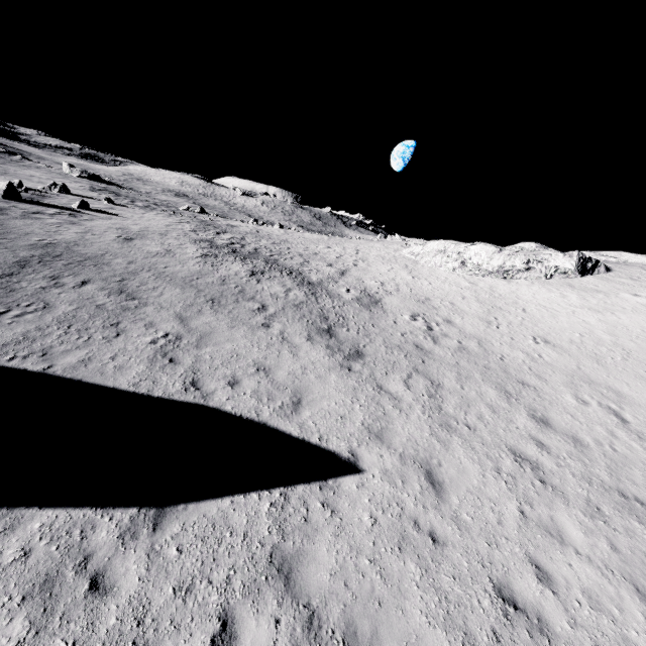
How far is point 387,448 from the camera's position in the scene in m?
8.41

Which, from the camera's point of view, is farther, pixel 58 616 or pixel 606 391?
pixel 606 391

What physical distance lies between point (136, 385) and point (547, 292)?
972 inches

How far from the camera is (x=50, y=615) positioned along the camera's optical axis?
4.36m

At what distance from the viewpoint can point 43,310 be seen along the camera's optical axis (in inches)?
412

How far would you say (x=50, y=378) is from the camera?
8.07 meters

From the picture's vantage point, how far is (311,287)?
18984 mm

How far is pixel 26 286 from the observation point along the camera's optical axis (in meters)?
11.4

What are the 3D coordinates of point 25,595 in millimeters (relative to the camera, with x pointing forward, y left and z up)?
(4477, 4120, -3770)

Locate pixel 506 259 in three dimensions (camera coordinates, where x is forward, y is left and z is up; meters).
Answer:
(24.53, -13.91, 4.79)

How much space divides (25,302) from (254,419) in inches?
348

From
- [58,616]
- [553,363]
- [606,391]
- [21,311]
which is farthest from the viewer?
[553,363]

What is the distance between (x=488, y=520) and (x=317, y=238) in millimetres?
37975

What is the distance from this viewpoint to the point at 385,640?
15.8 feet

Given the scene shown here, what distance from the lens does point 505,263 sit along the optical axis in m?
24.6

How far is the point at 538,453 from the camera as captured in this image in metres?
9.19

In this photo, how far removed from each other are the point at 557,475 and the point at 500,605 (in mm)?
4384

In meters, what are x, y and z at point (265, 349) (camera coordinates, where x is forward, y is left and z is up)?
(11.55, 2.04, -0.96)

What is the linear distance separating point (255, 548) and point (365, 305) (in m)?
13.6

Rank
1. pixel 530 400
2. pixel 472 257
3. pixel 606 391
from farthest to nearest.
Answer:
pixel 472 257 → pixel 606 391 → pixel 530 400

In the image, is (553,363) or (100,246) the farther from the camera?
(100,246)

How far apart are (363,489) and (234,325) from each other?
307 inches

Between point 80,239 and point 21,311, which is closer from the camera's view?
point 21,311
